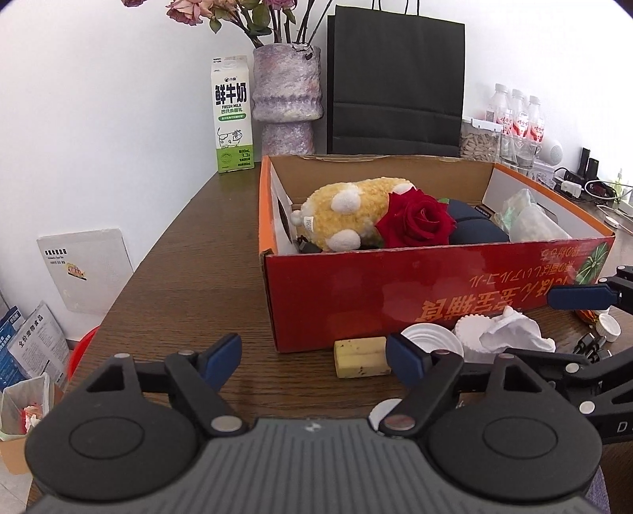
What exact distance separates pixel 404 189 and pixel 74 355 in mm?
980

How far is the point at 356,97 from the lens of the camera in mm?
464

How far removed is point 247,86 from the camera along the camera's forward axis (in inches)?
18.32

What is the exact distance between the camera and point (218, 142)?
1.660ft

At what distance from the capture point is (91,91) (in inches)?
19.10

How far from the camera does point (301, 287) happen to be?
0.144 metres

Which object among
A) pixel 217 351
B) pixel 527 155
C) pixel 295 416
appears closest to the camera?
pixel 217 351

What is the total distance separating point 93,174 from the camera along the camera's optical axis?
60.8cm

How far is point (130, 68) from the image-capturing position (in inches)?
18.73

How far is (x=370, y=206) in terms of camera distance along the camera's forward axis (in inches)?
8.66

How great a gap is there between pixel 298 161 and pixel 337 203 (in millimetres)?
147

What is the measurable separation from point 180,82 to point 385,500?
2.370 ft

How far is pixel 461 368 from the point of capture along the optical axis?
87 mm

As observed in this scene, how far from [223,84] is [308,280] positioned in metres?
0.483

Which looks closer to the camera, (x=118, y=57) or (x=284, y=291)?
(x=284, y=291)

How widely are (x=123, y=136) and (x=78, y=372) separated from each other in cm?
64.6

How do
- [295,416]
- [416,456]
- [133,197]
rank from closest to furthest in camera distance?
[416,456]
[295,416]
[133,197]

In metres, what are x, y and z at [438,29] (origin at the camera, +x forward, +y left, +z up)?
(0.382, -0.231, 0.439)

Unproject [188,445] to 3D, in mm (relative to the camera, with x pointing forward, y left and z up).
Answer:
(48, 26, -37)

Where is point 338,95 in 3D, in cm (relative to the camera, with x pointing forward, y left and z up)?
(46.1, -4.2, 29.9)

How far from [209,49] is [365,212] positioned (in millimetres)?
564

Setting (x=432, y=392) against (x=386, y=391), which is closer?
(x=432, y=392)

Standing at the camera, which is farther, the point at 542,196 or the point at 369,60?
the point at 369,60
